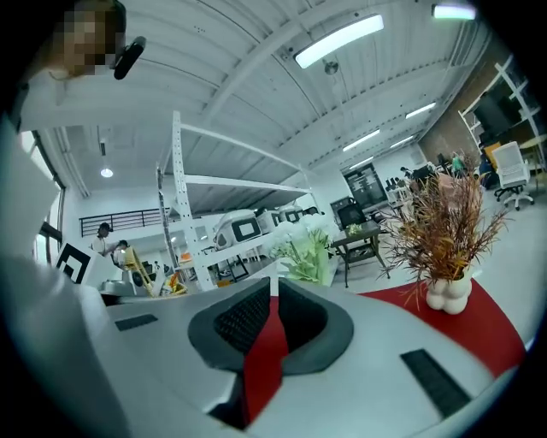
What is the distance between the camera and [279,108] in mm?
1841

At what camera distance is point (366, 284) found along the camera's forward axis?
1.258 metres

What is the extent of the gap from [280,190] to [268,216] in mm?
361

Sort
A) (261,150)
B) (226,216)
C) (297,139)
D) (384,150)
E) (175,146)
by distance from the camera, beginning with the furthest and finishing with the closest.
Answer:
(384,150) > (297,139) > (261,150) > (226,216) > (175,146)

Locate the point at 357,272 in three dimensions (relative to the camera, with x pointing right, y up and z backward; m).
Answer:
(1.214, -0.817, -1.605)

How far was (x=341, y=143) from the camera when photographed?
3.664 metres

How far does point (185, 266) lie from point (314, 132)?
3170mm

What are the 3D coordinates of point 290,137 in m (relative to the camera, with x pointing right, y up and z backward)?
(0.375, 1.856, -2.749)

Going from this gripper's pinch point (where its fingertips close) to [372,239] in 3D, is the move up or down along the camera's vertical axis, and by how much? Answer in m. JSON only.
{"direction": "down", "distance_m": 0.285}

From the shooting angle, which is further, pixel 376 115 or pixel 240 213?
pixel 376 115

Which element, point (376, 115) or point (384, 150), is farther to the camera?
point (384, 150)

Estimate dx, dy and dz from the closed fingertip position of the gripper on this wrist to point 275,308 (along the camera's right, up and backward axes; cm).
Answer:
(1.2, -29.2, -31.9)

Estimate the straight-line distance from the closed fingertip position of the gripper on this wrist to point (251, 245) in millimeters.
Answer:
674

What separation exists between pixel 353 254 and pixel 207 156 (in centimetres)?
207.2

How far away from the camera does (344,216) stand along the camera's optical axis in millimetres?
2356

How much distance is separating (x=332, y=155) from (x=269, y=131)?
2.789 m

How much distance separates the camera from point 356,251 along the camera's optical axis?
1.632 meters

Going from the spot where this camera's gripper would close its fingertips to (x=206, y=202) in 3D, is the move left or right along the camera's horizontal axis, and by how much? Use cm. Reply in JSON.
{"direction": "left", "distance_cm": 54.7}

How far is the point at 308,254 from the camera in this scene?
0.212 m

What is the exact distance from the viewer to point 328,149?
384.4cm

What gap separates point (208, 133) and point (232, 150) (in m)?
0.306

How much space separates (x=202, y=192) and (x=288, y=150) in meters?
2.935

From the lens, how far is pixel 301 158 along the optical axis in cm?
395.5

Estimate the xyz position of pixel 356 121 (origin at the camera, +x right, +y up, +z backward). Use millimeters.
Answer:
(2194, 2532, -2624)

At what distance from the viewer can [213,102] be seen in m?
1.226

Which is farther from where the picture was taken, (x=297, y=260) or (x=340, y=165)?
(x=340, y=165)

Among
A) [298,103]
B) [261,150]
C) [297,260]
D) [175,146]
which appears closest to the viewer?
[297,260]
